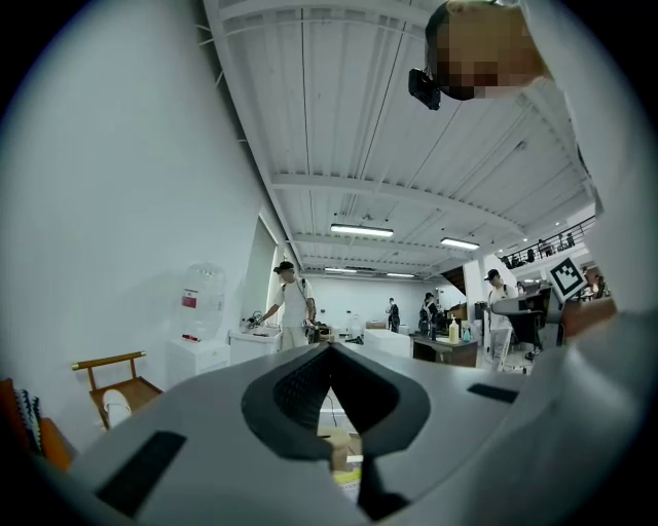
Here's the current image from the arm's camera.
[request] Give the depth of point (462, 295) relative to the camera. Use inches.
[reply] 198.4 in
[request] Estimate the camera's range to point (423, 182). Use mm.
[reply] 2046 mm
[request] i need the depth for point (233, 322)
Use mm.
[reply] 1598 mm
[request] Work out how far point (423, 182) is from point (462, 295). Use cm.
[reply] 545.3 cm
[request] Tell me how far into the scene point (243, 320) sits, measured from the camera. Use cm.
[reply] 199.5 cm
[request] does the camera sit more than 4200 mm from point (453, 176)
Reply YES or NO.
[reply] NO
